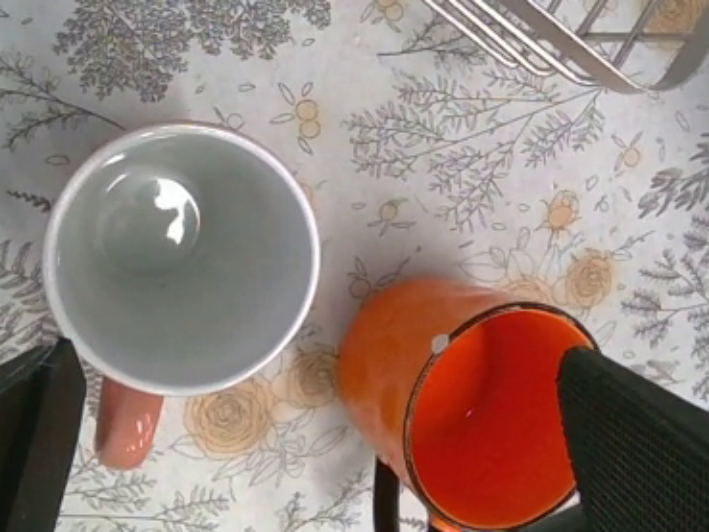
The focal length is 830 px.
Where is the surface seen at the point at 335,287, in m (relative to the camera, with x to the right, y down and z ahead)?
(-0.009, 0.009, 0.370)

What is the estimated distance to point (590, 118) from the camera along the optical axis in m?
0.40

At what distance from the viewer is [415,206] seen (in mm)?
378

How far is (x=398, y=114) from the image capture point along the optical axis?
0.37 m

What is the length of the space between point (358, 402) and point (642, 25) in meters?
0.23

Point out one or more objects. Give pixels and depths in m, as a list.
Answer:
- salmon-pink mug [183, 260]: 0.343 m
- bright orange mug [477, 406]: 0.386 m

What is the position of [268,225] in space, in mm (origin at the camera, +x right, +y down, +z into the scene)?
(-29, -13, 270)

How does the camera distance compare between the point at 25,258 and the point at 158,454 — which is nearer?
the point at 25,258

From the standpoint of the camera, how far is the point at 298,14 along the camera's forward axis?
345 millimetres

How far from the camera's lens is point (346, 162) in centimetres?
36.2

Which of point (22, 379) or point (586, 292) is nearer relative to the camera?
point (22, 379)

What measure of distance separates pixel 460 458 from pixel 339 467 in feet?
0.19

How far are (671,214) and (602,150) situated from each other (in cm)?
5.5

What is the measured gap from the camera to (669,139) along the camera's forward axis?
0.42 metres

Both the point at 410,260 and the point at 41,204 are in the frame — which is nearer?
the point at 41,204

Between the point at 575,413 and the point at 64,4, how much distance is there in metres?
0.26

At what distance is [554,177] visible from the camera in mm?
401

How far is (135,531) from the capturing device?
1.164 ft
